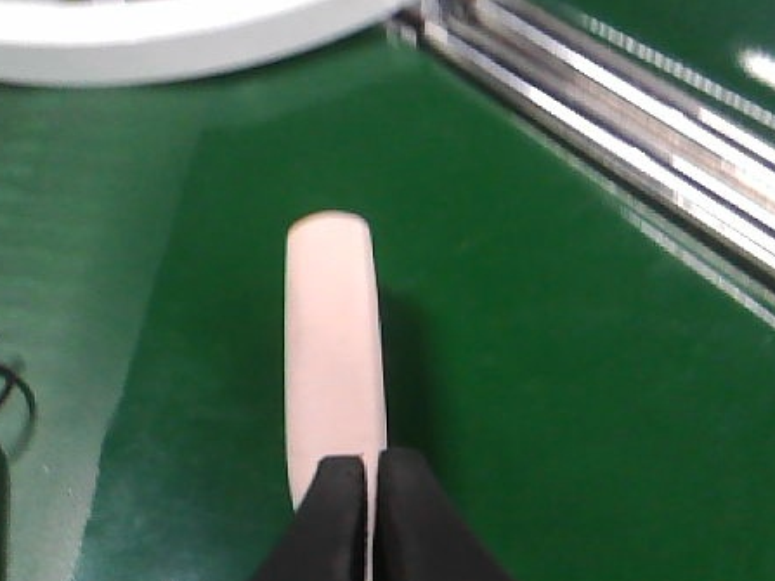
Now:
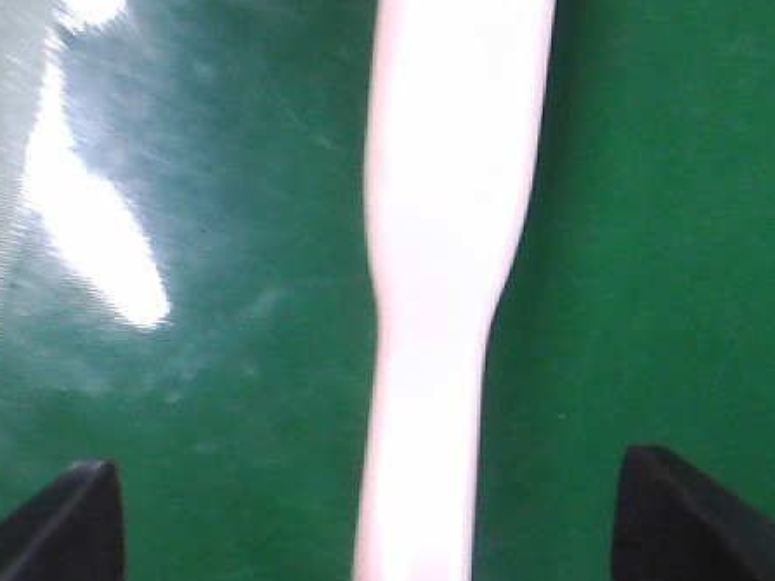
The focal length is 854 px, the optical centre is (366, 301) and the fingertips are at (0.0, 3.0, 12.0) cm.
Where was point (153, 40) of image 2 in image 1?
[163, 448]
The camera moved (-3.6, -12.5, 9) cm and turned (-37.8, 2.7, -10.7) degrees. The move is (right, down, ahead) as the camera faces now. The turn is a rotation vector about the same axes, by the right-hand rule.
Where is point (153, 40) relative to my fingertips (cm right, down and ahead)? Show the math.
Same point in image 1: (163, 448)
Lens distortion: small
With the camera's turn undone = (163, 448) rotated by (37.8, -2.7, 10.7) degrees = (120, -207)
Parallax in y = -207 - 40 = -247 px
Pixels from centre = -207 - 301 = -508 px
Depth = (focal length · move down - pixels from centre · move ahead) / parallax = (854 · (-12.5) - (-508) · 9) / (-247) = (-10675 - (-4572)) / (-247) = -6103 / (-247) = 24.7 cm
Right of the camera = (x - centre x) · depth / focal length = (153 - 366) · 24.7 / 854 = -6.2 cm
Down from the camera = (y - centre y) · depth / focal length = (40 - 301) · 24.7 / 854 = -7.5 cm
Offset = (right, down, depth) - fingertips = (-6.2, -7.5, 24.7) - (0.0, 3.0, 12.0) = (-6.2, -10.5, 12.7) cm
Is that point where the fingertips would close? no
